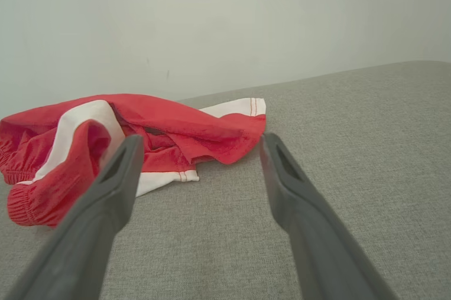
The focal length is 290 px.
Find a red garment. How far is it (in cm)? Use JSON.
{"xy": [60, 138], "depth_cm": 25.4}
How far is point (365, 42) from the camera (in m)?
0.584
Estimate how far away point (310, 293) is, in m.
0.067
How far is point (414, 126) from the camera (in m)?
0.293
